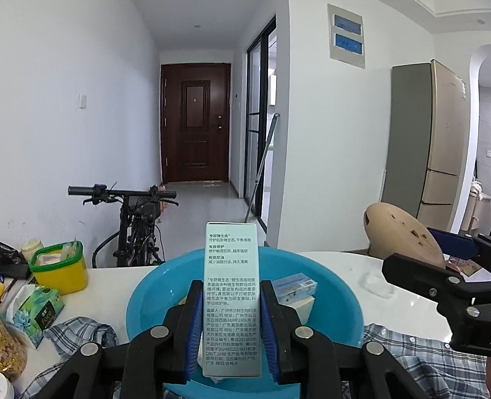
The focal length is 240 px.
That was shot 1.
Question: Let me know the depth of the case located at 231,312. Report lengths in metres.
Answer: ~0.10 meters

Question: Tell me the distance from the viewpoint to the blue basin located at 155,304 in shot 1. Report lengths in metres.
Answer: ~0.33 meters

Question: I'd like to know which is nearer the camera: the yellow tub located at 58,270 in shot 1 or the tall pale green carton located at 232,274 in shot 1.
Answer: the tall pale green carton

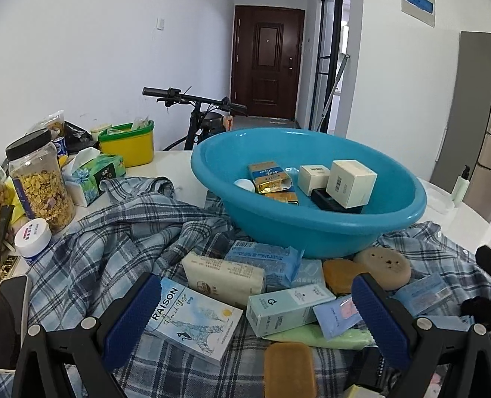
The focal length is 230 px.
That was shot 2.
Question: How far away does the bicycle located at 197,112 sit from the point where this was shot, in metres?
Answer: ~0.91 meters

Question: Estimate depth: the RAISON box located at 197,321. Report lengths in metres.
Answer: ~0.18 meters

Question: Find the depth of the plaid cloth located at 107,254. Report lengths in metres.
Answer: ~0.24 meters

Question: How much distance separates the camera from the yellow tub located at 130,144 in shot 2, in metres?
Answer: ~0.47 meters

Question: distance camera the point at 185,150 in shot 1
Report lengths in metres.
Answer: ~4.11 meters

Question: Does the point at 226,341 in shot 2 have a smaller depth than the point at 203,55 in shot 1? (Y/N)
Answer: Y

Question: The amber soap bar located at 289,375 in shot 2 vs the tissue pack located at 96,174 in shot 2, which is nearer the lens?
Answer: the amber soap bar

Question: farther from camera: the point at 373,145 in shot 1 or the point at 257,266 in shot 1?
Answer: the point at 373,145 in shot 1

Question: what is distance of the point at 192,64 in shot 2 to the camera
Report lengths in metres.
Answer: ~1.74 meters

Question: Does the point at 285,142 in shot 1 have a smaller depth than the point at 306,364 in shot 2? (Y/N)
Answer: N

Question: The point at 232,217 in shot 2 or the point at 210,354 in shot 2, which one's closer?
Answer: the point at 210,354 in shot 2

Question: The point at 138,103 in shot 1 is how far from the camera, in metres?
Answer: ~2.32 meters

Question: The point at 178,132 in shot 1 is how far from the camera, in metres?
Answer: ~3.97 meters

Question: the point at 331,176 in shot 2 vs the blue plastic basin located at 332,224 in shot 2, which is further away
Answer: the point at 331,176 in shot 2

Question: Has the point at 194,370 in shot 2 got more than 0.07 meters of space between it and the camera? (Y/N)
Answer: Y

